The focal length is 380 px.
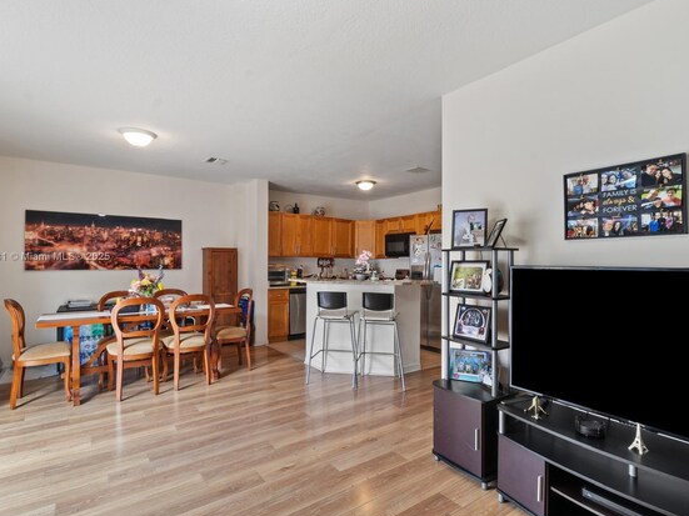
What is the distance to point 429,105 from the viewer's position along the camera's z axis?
3.30 meters

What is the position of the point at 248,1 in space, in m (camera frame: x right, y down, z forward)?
(-0.50, -1.33, 1.96)

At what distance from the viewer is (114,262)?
5.64 m

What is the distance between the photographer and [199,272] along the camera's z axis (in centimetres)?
639

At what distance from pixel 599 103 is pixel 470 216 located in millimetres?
948

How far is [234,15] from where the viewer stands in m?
2.08

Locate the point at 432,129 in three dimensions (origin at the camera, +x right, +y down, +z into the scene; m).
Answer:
(0.91, -1.33, 3.89)

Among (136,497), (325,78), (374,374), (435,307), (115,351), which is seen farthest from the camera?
(435,307)

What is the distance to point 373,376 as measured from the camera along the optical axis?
4.55 metres

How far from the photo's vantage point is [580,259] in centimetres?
217

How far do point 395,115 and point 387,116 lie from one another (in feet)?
0.28

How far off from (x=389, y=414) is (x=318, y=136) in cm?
290

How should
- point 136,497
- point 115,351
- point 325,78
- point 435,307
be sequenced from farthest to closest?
point 435,307, point 115,351, point 325,78, point 136,497

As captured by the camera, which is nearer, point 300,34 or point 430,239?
point 300,34

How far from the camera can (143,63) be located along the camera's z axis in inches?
102

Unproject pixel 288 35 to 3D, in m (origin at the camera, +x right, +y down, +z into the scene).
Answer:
(-0.33, -1.32, 2.26)

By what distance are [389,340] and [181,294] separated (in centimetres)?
258

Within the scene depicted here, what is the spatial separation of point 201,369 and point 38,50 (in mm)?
3564

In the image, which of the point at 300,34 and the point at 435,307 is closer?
the point at 300,34

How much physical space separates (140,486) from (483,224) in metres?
2.70

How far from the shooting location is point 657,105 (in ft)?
6.15

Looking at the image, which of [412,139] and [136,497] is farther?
[412,139]

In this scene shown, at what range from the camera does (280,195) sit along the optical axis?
7162mm
